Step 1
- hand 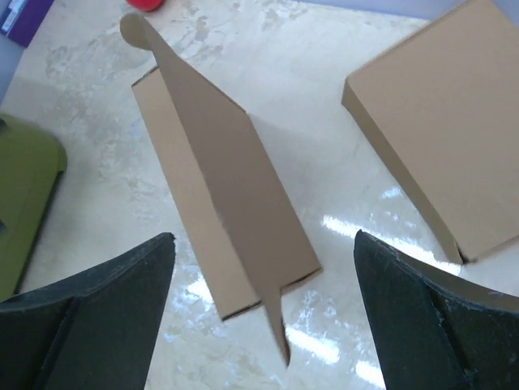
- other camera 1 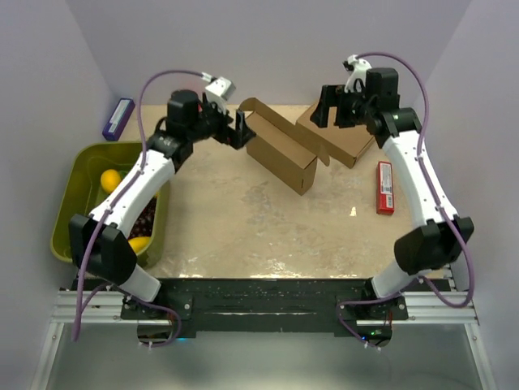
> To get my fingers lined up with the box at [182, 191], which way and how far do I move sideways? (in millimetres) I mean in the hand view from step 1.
left: 77 millimetres
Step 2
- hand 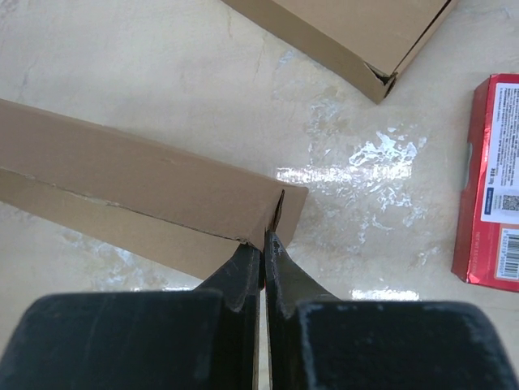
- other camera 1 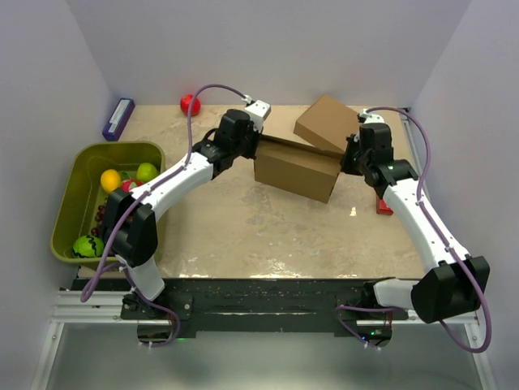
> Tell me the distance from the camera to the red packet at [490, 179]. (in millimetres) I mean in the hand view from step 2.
274 millimetres
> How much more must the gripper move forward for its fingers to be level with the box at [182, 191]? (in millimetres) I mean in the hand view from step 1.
116 millimetres
